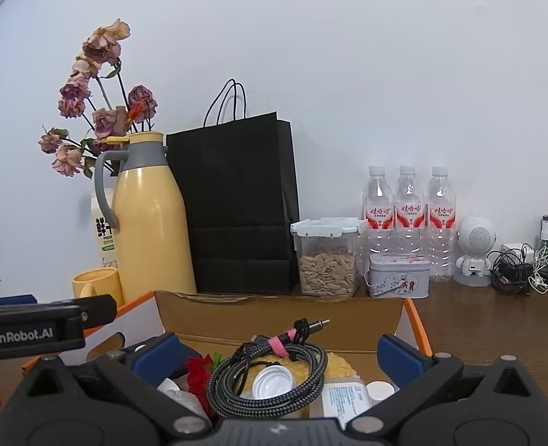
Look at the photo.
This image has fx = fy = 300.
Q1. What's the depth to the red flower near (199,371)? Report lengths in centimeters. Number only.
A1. 21.0

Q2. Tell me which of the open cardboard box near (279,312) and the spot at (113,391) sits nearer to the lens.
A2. spot at (113,391)

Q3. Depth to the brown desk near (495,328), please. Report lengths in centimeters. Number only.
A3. 32.3

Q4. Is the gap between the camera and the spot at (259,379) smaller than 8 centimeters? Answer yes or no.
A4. no

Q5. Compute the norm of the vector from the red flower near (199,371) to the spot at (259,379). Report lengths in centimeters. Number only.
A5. 5.7

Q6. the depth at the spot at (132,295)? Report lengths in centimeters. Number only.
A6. 47.4

